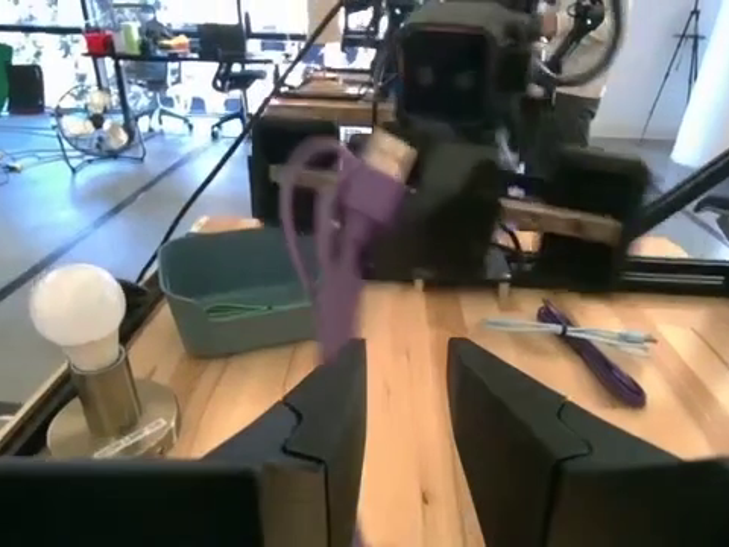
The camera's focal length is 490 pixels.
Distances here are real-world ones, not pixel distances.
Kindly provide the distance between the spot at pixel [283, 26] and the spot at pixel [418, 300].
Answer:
About 3.9 m.
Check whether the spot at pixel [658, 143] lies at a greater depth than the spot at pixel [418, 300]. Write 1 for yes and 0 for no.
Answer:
1
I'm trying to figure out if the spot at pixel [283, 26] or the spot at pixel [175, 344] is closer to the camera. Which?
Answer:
That's the spot at pixel [175, 344].
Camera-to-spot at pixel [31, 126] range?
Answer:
Its depth is about 4.2 m.
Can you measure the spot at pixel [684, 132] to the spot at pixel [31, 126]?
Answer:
It comes to 5.6 m.
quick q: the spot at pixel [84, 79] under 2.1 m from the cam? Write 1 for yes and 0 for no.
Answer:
0
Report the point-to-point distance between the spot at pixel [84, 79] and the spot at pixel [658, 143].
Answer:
That's roughly 5.2 m.
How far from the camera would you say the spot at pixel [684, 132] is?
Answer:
Close to 4.1 m.
